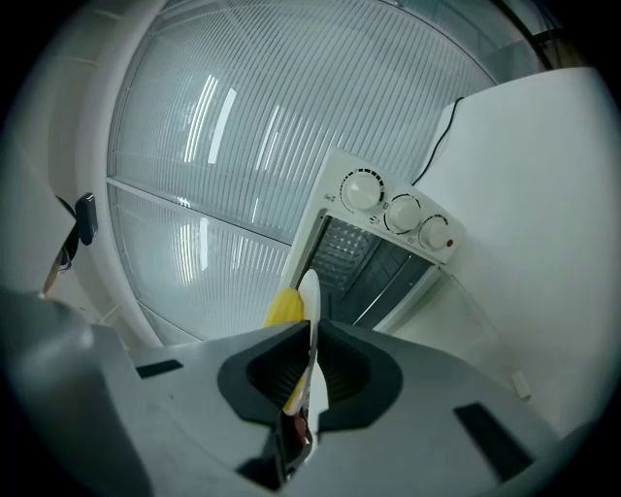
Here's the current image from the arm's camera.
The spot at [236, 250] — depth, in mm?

Approx. 535 mm.

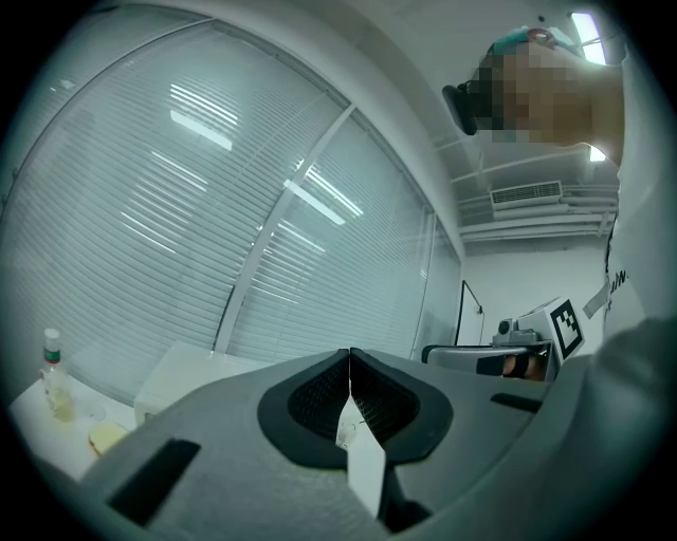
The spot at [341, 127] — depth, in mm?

Approx. 674 mm.

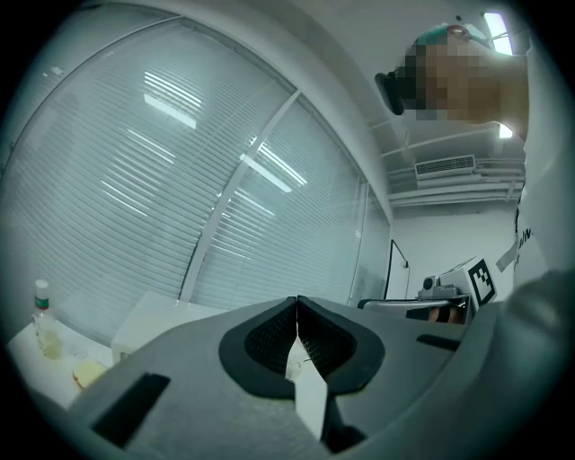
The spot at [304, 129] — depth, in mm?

Approx. 753 mm.

